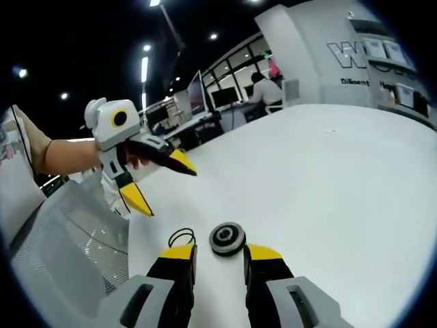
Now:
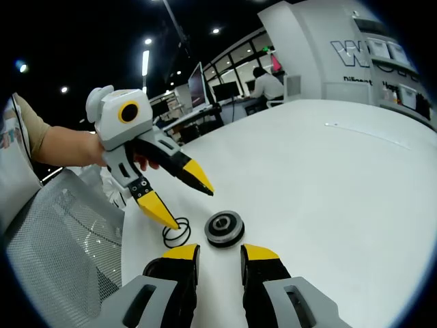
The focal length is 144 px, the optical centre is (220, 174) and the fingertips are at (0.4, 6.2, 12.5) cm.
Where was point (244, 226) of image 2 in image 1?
[245, 236]
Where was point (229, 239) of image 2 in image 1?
[232, 248]
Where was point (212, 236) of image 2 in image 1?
[216, 246]
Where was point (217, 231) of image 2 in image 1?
[221, 241]
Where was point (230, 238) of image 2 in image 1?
[233, 247]
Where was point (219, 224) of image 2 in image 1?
[222, 235]
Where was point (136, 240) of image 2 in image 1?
[143, 249]
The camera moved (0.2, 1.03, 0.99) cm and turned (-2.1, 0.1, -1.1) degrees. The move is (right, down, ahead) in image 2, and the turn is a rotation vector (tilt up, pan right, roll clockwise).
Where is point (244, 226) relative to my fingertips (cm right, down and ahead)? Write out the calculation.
In image 1: (245, 236)
Lens distortion: small
Without the rotation = (245, 236) rotated by (2.1, -0.1, 1.1) degrees = (243, 230)
Disparity in y = 230 - 226 = 4 px, too small to triangulate
Depth ≈ 15.6 cm
Right of the camera ≈ 2.8 cm
Down from the camera ≈ 6.0 cm
Offset = (right, down, depth) - fingertips = (2.8, 6.0, 15.6) - (0.4, 6.2, 12.5) = (2.4, -0.2, 3.1) cm
Between the fingers? no
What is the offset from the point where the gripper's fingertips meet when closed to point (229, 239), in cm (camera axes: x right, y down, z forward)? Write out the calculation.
In image 1: (232, 248)
Lens distortion: small
Without the rotation = (232, 248) rotated by (2.1, -0.1, 1.1) degrees = (230, 242)
Disparity in y = 242 - 239 = 3 px, too small to triangulate
Depth ≈ 13.1 cm
Right of the camera ≈ 0.9 cm
Down from the camera ≈ 6.4 cm
Offset = (right, down, depth) - fingertips = (0.9, 6.4, 13.1) - (0.4, 6.2, 12.5) = (0.5, 0.2, 0.6) cm
Between the fingers? maybe
